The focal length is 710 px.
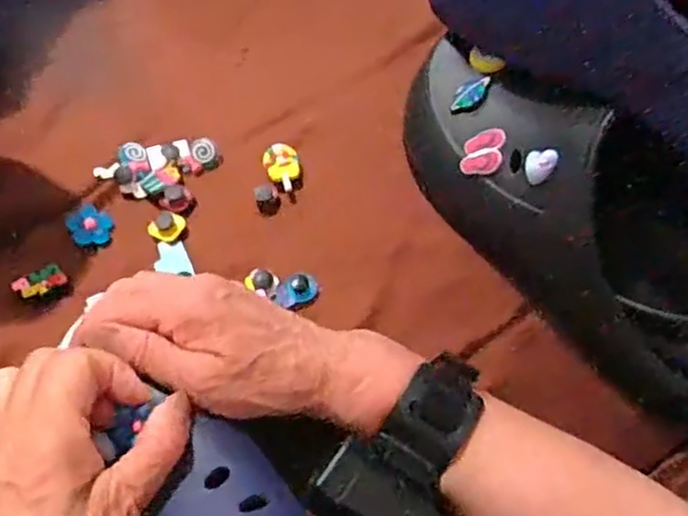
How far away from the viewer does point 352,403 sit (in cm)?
33.3

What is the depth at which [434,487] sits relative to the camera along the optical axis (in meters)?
0.333

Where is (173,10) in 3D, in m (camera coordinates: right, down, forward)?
(-0.125, -0.181, 0.526)

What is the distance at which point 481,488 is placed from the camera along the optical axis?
32.8cm

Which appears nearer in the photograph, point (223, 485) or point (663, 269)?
point (223, 485)

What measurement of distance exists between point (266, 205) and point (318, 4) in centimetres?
18.1

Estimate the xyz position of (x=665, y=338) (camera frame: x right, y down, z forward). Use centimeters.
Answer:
(16.7, 4.2, 36.4)

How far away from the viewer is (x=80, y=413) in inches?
11.40

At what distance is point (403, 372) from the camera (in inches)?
13.65

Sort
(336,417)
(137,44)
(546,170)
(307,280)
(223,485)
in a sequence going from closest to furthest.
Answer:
(223,485), (336,417), (546,170), (307,280), (137,44)

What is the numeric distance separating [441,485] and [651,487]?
0.318 feet

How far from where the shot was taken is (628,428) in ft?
1.284

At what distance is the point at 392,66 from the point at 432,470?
0.927ft

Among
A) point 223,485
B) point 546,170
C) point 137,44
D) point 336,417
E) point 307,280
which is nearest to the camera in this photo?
point 223,485

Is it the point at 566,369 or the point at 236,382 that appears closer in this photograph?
the point at 236,382

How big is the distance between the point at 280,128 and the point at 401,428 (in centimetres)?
23.3

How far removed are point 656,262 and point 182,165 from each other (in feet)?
0.933

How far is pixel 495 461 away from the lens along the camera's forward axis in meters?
0.326

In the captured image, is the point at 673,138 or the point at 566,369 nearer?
the point at 673,138

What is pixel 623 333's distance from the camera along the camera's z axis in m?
0.379

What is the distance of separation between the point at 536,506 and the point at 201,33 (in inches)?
15.42

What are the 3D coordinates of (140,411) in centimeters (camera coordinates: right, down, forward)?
(-8.9, 6.7, 31.5)

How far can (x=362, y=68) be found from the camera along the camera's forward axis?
1.633 feet
